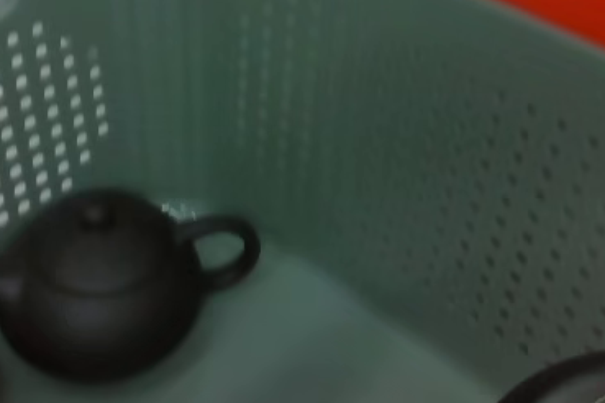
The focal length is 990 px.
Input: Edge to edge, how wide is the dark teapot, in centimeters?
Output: 8.3
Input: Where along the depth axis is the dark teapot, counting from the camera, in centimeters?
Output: 36.5
